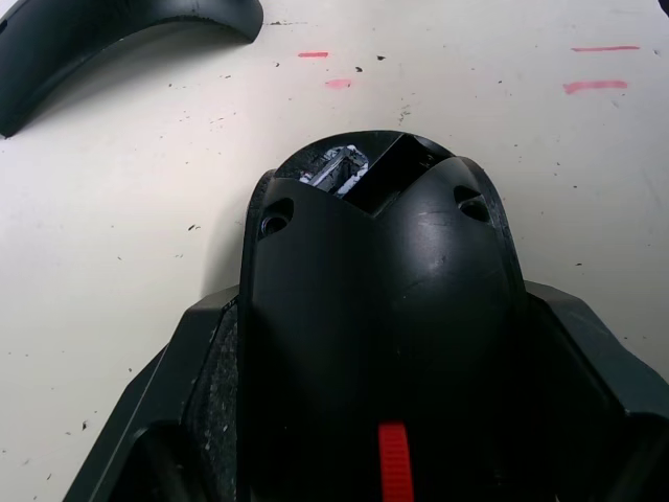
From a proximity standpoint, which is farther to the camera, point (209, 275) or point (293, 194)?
point (209, 275)

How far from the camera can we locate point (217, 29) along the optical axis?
0.164 metres

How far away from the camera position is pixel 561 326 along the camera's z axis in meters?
0.068

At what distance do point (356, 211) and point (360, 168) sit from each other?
17 millimetres

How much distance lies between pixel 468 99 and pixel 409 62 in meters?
0.028

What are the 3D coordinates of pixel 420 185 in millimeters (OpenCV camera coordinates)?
(19, -14, 89)

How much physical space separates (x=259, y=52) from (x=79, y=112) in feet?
0.229

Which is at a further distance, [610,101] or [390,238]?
[610,101]

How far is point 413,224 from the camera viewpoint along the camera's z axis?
0.083m

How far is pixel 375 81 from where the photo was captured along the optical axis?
5.77 inches

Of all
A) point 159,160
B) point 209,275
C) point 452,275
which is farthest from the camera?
point 159,160

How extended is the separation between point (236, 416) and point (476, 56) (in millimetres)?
146

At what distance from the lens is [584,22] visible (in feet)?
0.514

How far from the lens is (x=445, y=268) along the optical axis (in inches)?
3.11

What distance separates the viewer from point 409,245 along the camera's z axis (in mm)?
81

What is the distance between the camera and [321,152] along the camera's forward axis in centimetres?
10.2

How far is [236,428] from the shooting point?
0.070 m

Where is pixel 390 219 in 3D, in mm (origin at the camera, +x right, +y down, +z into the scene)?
(12, -7, 84)

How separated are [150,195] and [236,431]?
0.278 feet

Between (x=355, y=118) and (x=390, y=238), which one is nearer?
(x=390, y=238)

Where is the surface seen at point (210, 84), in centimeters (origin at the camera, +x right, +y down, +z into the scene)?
(-4.6, -6.2, 15.0)

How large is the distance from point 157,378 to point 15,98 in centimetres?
14.0

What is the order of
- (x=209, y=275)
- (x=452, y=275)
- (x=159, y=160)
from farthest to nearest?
(x=159, y=160)
(x=209, y=275)
(x=452, y=275)
